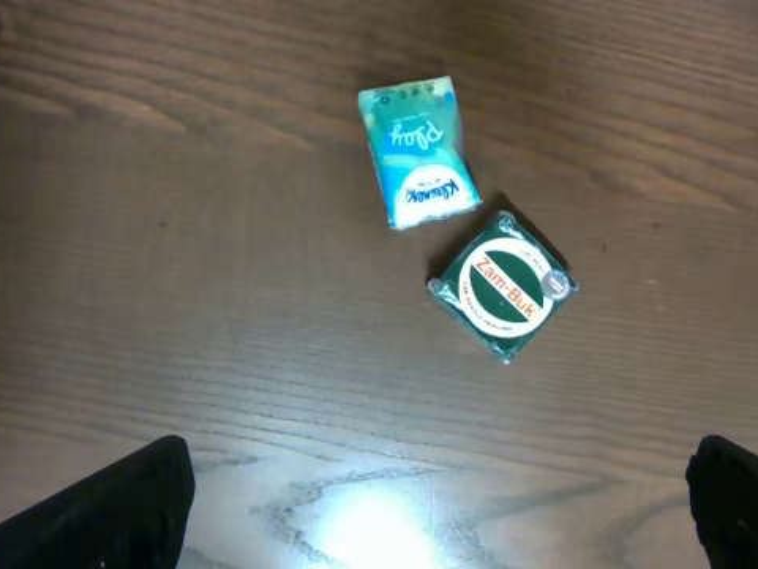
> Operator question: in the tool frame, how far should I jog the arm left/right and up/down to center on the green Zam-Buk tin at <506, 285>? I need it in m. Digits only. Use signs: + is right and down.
[0.038, 0.055]
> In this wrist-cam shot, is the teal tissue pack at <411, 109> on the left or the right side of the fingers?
left
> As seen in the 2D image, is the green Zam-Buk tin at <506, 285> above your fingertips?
yes
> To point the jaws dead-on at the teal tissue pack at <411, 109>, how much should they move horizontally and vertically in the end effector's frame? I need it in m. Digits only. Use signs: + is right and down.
[-0.015, -0.036]
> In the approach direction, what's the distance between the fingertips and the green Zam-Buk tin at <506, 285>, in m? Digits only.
0.190
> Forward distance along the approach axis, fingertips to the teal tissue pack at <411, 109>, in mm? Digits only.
217
